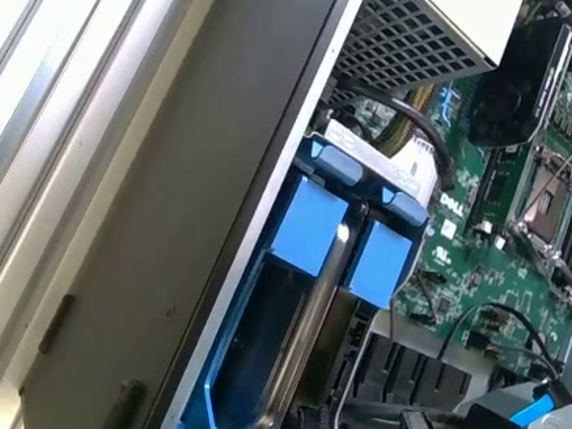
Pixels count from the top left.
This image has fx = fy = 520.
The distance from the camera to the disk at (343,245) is 6.9in.
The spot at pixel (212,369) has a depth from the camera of 6.9in.
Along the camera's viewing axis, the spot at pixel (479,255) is 15.7in out.
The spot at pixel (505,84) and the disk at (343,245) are 9.5in apart.
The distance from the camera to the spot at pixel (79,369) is 7.7in.
